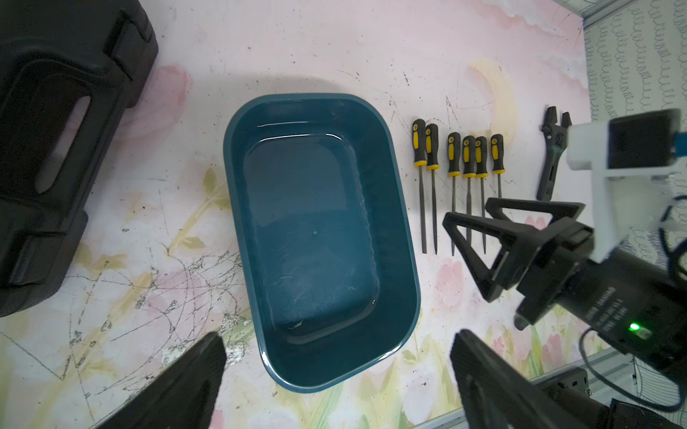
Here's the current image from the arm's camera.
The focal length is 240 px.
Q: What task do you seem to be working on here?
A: It looks like a tidying task, probably putting the hand tools into the empty tub.
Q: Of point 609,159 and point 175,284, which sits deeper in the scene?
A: point 175,284
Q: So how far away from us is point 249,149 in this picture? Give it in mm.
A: 256 mm
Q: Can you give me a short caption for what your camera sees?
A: Robot workspace with tools and empty tub
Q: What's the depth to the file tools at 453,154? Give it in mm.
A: 364 mm
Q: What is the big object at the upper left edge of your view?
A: It is a black plastic case with a carrying handle.
